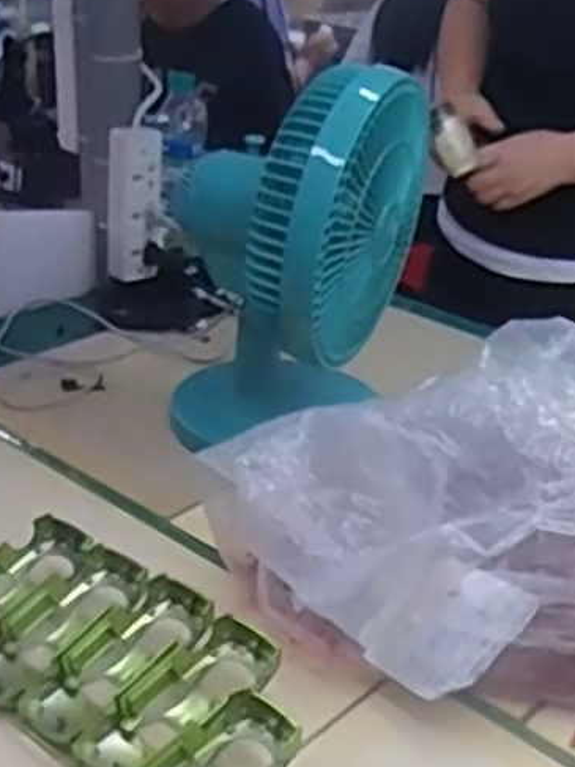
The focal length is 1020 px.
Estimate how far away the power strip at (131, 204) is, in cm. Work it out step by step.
Endpoints: (135, 125), (132, 282)
Actual span ≈ 17.8 cm
Span in the image = √((135 − 132)² + (282 − 125)²) = 157 px
Distance = focal length × actual span / span in the image = 1020 × 17.8 / 157 = 115.6 cm
